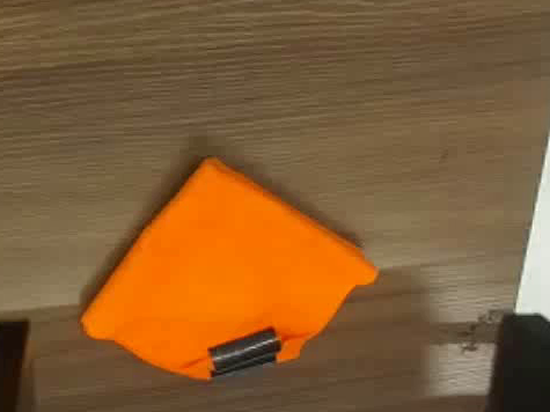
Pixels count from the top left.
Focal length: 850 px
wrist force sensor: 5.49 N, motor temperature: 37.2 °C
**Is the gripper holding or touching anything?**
No, the gripper doesn't appear to be holding or touching anything.

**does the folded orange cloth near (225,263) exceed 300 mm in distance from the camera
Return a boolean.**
true

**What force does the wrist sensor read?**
The wrist force sensor reads 5.49 N.

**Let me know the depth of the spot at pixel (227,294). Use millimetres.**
596 mm

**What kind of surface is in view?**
A brown wood-grain surface

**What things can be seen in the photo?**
Orange cloth, dark cylindrical object, white item at the edge, gripper fingers

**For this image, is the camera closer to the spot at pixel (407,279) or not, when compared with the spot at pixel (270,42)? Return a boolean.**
false

